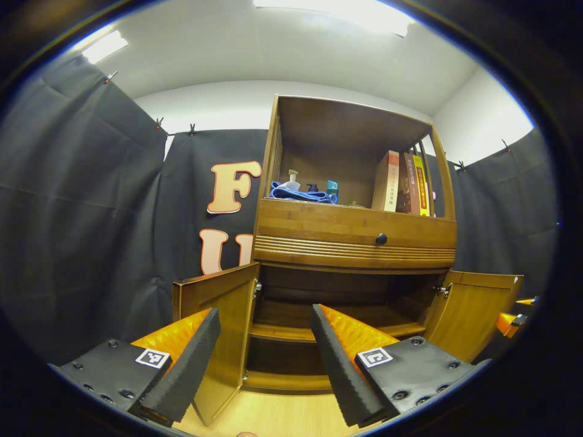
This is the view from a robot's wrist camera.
What is the depth separation between the round knob at <381, 239> and pixel <355, 203>, the farther of the two? Answer: 38.6 cm.
Compute the norm of the vector from the blue cloth at <302, 195> to the round knob at <381, 239>. Answer: 25.0 cm.
the camera and the wooden shoe cabinet at <356, 240> less than 64 cm apart? Answer: Yes.
